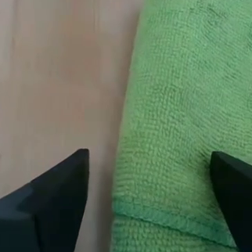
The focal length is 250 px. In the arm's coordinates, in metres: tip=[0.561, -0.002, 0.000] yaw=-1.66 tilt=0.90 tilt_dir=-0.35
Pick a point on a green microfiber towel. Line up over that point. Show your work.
Green microfiber towel: pixel (215, 101)
Going straight down, the gripper lands at: (147, 168)
Offset right in the picture: about 0.032 m
Offset up in the picture: about 0.033 m
Picture right, in the arm's axes = (cos(yaw), sin(yaw)) = (cos(-1.66), sin(-1.66)) = (-0.089, -0.996)
Picture up, in the arm's axes = (-sin(yaw), cos(yaw)) = (0.996, -0.089)
Move = offset right * picture right + offset up * picture up = 0.032 * (-0.089, -0.996) + 0.033 * (0.996, -0.089) = (0.030, -0.035) m
Goal = tip + move = (0.561, -0.002) + (0.030, -0.035) = (0.591, -0.037) m
Length of the move = sqrt(0.030^2 + (-0.035)^2) = 0.046 m
Lined up before the move (within 0.02 m)? 0.046 >= 0.02, so no
